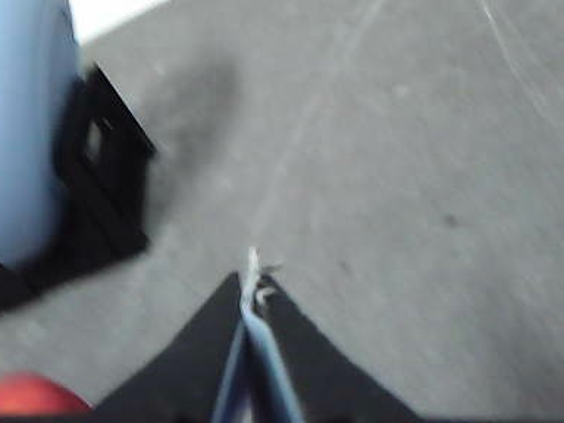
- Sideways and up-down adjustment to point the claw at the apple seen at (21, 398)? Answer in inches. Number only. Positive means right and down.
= [-3.4, 4.0]
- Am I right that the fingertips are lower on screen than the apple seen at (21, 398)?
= no
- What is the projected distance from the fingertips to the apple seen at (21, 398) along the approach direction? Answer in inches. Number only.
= 3.4
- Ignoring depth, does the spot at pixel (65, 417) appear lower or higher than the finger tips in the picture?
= lower
